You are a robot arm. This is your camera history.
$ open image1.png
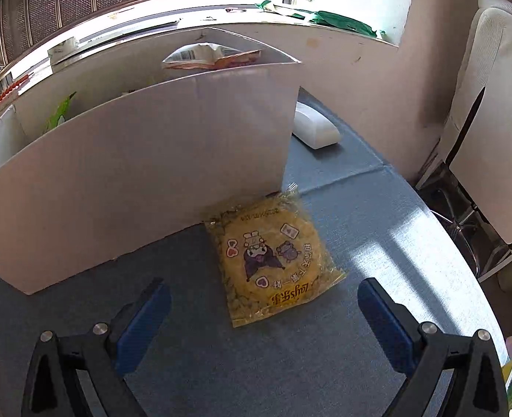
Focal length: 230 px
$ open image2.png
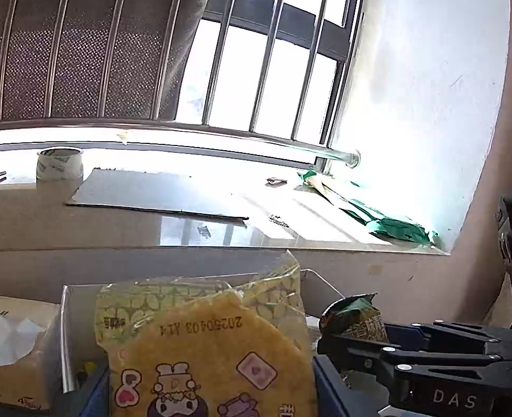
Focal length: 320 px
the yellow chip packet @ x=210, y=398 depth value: 3.4 inches
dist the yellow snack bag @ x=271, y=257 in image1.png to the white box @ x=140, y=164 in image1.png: 4.0 inches
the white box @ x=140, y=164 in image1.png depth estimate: 4.5 inches
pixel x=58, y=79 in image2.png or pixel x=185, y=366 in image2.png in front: pixel x=185, y=366 in image2.png
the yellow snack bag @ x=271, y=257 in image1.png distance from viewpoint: 5.9 inches
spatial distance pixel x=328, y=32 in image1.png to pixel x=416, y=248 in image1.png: 16.0 inches
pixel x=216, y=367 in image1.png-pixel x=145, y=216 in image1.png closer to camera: pixel x=216, y=367 in image1.png
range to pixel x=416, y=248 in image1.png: 7.0 inches
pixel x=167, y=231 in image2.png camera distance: 16.0 inches
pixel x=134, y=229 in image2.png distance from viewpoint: 15.4 inches
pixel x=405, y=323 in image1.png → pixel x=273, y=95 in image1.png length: 5.2 inches
